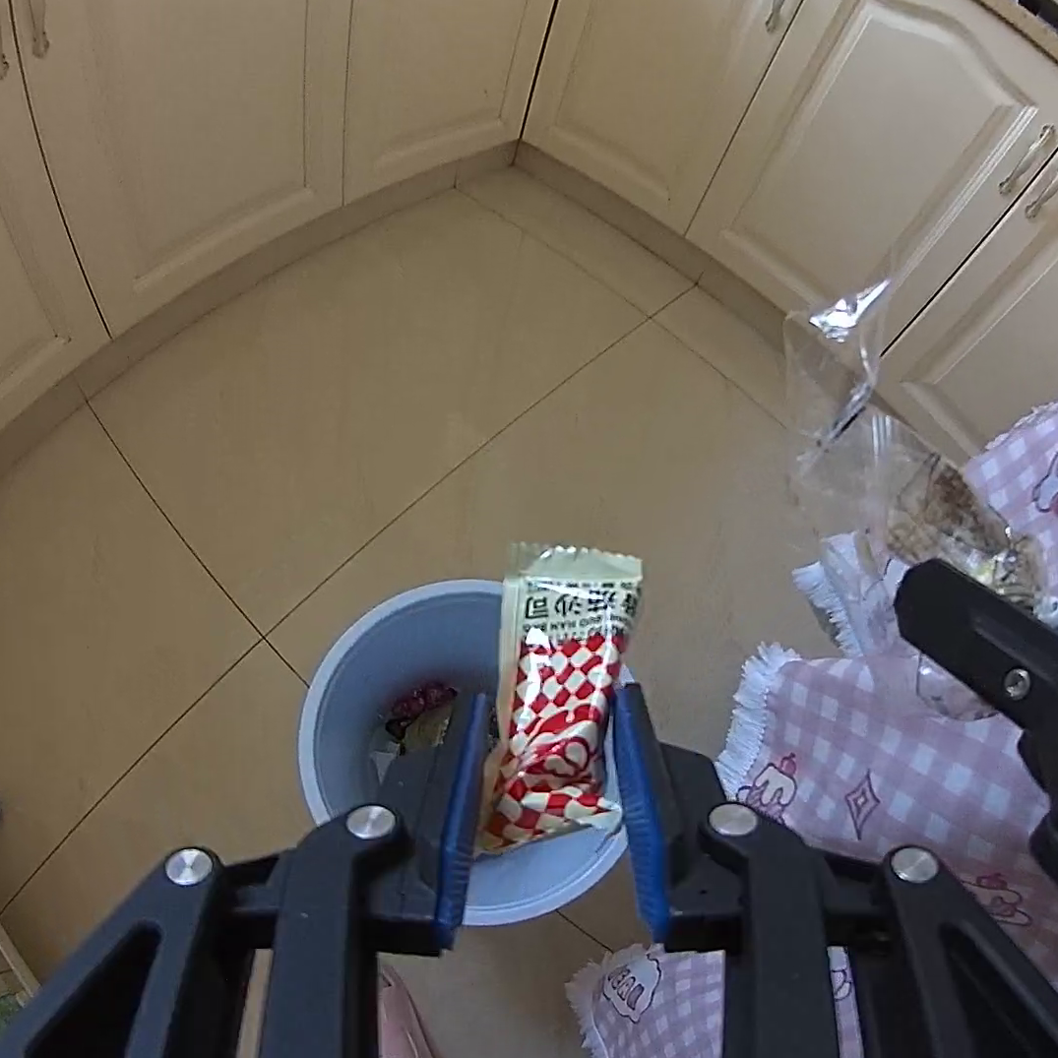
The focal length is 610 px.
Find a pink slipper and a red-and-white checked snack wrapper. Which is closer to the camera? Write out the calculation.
Pink slipper: at (401, 1039), depth ~ 43.2 cm
Red-and-white checked snack wrapper: at (570, 603), depth ~ 13.7 cm
Comparison: 13.7 < 43.2
Closer to the camera: red-and-white checked snack wrapper
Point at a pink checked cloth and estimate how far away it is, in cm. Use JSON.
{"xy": [816, 764], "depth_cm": 29.1}
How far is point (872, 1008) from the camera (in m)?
0.054
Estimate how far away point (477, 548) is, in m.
0.734
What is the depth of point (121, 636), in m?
0.586
